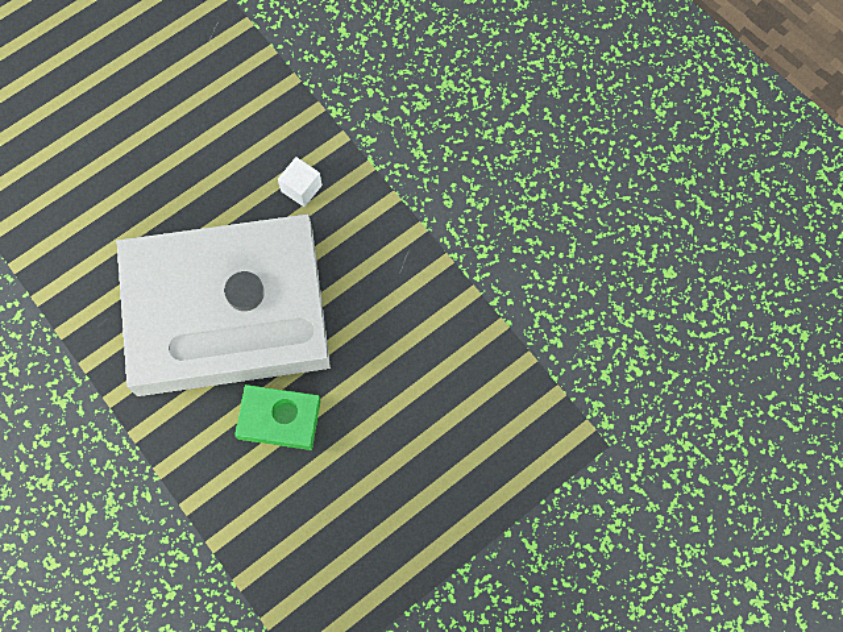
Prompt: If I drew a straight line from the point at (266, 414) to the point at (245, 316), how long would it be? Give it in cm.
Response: 8.2 centimeters

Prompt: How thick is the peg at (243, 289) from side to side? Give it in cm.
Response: 3.2 centimeters

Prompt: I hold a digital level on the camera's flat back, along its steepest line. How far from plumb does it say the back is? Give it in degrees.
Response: 72 degrees

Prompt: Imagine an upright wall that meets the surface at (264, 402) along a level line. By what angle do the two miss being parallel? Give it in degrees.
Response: 90 degrees

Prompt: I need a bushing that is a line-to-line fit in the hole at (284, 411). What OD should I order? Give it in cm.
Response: 2.1 centimeters

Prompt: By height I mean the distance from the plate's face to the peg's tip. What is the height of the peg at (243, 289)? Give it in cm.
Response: 1.0 centimeters

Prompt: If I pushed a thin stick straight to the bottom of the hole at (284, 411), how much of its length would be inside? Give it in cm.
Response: 1.3 centimeters

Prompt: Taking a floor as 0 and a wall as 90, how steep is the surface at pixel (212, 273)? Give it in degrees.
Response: 0 degrees

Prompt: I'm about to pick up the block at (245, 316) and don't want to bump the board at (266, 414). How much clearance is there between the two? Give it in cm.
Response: 0.8 centimeters

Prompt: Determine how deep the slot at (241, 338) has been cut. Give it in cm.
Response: 0.4 centimeters

